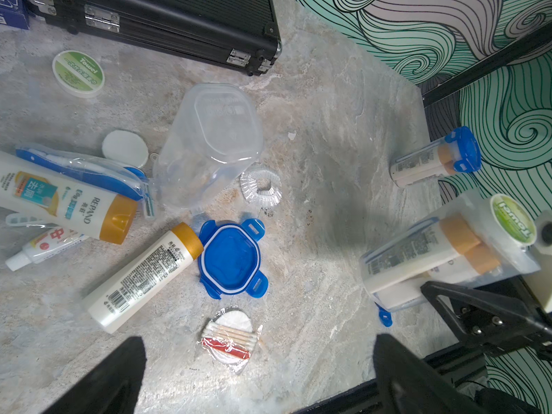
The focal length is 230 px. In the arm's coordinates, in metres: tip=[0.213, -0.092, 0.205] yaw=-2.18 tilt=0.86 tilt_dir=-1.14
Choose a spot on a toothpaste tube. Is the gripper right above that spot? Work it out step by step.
Toothpaste tube: pixel (42, 246)
Spot straight below the gripper: (169, 299)
Gap right in the picture ≈ -0.114 m
Gap up in the picture ≈ 0.048 m
Picture right, in the arm's axes = (cos(yaw), sin(yaw)) = (cos(-2.18), sin(-2.18)) = (-0.572, -0.820)
Picture up, in the arm's axes = (-sin(yaw), cos(yaw)) = (0.820, -0.572)
Move = gap right × picture right + gap up × picture up = -0.114 × (-0.572, -0.820) + 0.048 × (0.820, -0.572) = (0.105, 0.066) m
Target = tip + move = (0.213, -0.092) + (0.105, 0.066) = (0.318, -0.026) m
Distance to move = √(0.105² + 0.066²) = 0.124 m
Lined up (within 0.02 m)? 0.124 ≥ 0.02, so no
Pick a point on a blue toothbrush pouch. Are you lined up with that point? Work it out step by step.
Blue toothbrush pouch: pixel (81, 168)
Spot straight below the gripper: (169, 299)
Gap right in the picture ≈ -0.093 m
Gap up in the picture ≈ 0.113 m
Picture right, in the arm's axes = (cos(yaw), sin(yaw)) = (cos(-2.18), sin(-2.18)) = (-0.572, -0.820)
Picture up, in the arm's axes = (-sin(yaw), cos(yaw)) = (0.820, -0.572)
Move = gap right × picture right + gap up × picture up = -0.093 × (-0.572, -0.820) + 0.113 × (0.820, -0.572) = (0.146, 0.012) m
Target = tip + move = (0.213, -0.092) + (0.146, 0.012) = (0.359, -0.080) m
Distance to move = √(0.146² + 0.012²) = 0.146 m
Lined up (within 0.02 m)? 0.146 ≥ 0.02, so no
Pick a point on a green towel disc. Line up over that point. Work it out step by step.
Green towel disc: pixel (511, 220)
Spot straight below the gripper: (169, 299)
Gap right in the picture ≈ 0.236 m
Gap up in the picture ≈ 0.066 m
Picture right, in the arm's axes = (cos(yaw), sin(yaw)) = (cos(-2.18), sin(-2.18)) = (-0.572, -0.820)
Picture up, in the arm's axes = (-sin(yaw), cos(yaw)) = (0.820, -0.572)
Move = gap right × picture right + gap up × picture up = 0.236 × (-0.572, -0.820) + 0.066 × (0.820, -0.572) = (-0.081, -0.231) m
Target = tip + move = (0.213, -0.092) + (-0.081, -0.231) = (0.132, -0.323) m
Distance to move = √((-0.081)² + (-0.231)²) = 0.245 m
Lined up to begin with (within 0.02 m)? 0.245 ≥ 0.02, so no
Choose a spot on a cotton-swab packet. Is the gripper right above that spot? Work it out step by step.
Cotton-swab packet: pixel (230, 339)
Spot straight below the gripper: (169, 299)
Gap right in the picture ≈ 0.075 m
Gap up in the picture ≈ -0.048 m
Picture right, in the arm's axes = (cos(yaw), sin(yaw)) = (cos(-2.18), sin(-2.18)) = (-0.572, -0.820)
Picture up, in the arm's axes = (-sin(yaw), cos(yaw)) = (0.820, -0.572)
Move = gap right × picture right + gap up × picture up = 0.075 × (-0.572, -0.820) + (-0.048) × (0.820, -0.572) = (-0.082, -0.034) m
Target = tip + move = (0.213, -0.092) + (-0.082, -0.034) = (0.131, -0.126) m
Distance to move = √((-0.082)² + (-0.034)²) = 0.089 m
Lined up (within 0.02 m)? 0.089 ≥ 0.02, so no
